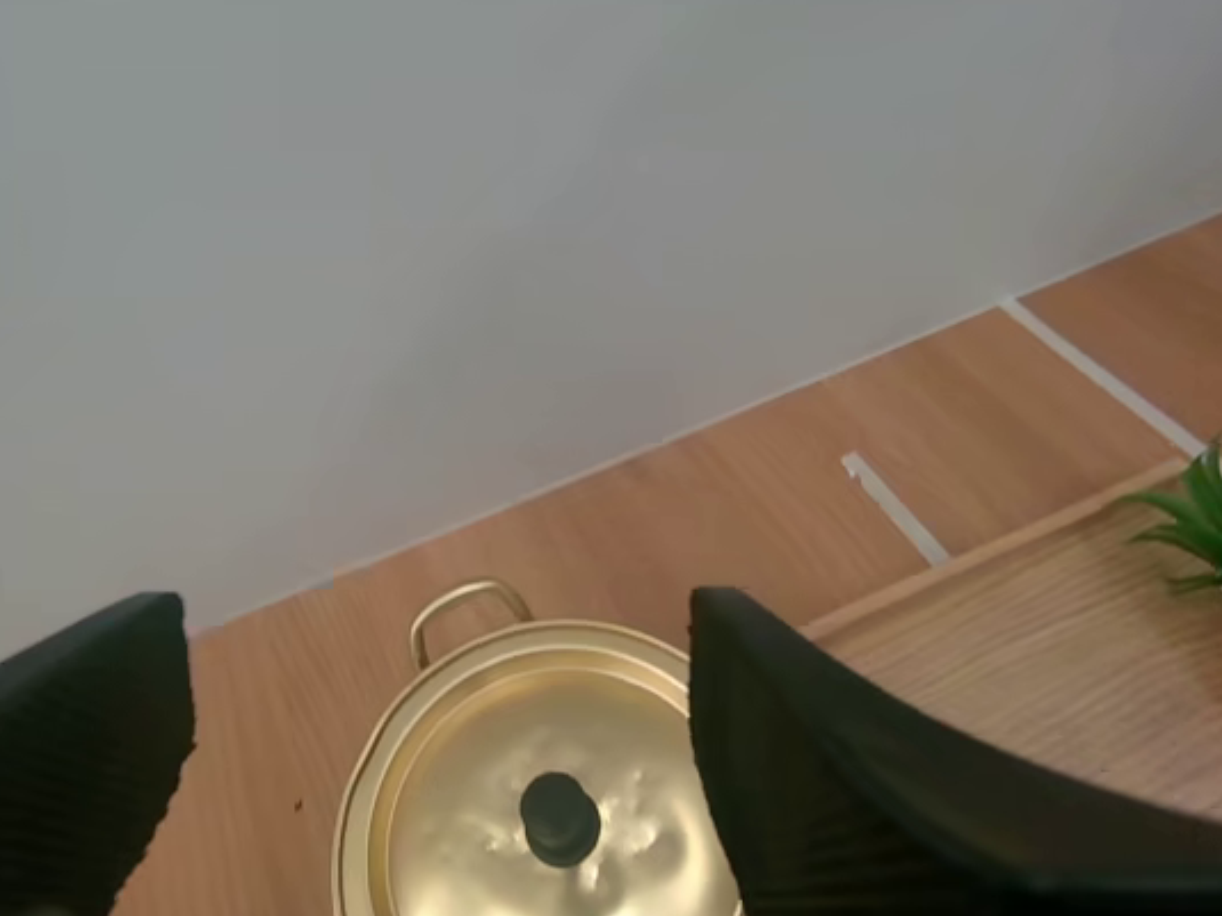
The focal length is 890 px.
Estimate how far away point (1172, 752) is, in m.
0.375
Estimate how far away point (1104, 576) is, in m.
0.433
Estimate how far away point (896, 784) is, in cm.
6.4
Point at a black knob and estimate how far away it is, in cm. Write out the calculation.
Location: (558, 816)
Edges: (560, 773), (560, 866)
Apparent span = 866 - 773 = 93 px
True span ~ 3.3 cm
Depth = focal length * true span / apparent span = 890 * 3.3 / 93 = 31.6 cm
